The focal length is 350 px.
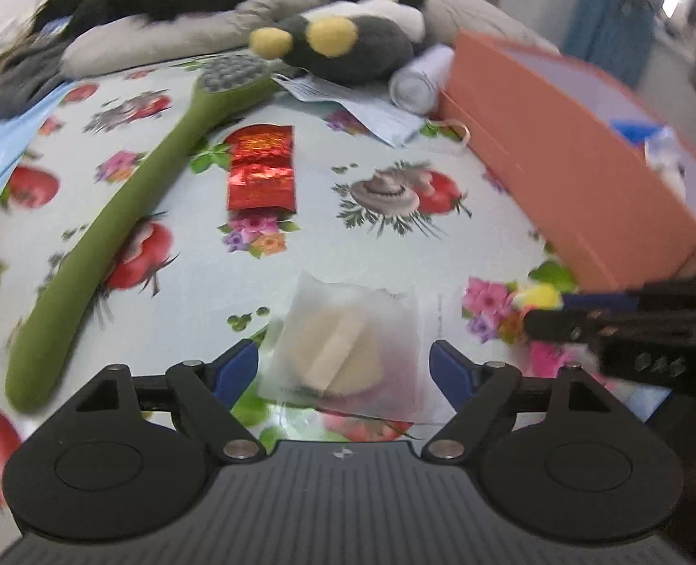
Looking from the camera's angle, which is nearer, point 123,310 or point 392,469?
point 392,469

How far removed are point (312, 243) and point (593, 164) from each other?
0.744 ft

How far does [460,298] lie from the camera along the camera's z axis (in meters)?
0.23

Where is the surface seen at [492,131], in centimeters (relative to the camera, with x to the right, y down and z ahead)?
(15.1, -15.5, 31.5)

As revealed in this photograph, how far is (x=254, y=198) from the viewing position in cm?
25.9

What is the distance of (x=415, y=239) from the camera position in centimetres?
26.1

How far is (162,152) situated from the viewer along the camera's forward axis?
26.0 centimetres

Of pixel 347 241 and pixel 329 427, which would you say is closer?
pixel 329 427

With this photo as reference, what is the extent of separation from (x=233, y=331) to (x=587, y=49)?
2705 mm

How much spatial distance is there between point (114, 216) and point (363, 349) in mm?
201

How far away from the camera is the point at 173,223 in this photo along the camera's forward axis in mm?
244

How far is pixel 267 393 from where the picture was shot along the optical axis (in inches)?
6.99

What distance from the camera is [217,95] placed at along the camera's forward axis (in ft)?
1.03

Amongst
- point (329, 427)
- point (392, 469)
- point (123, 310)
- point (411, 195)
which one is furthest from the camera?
point (411, 195)

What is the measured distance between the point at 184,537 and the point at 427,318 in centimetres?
19.6

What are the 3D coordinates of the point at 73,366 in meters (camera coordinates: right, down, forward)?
(-0.173, 0.056, 0.164)

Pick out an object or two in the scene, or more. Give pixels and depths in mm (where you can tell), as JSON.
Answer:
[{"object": "red foil packet", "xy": [262, 168], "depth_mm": 281}, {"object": "long green brush", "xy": [114, 233], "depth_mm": 209}, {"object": "clear plastic bag", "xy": [345, 344]}, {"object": "toy", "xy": [538, 297], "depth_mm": 188}]

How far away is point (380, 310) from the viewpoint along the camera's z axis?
8.45 inches
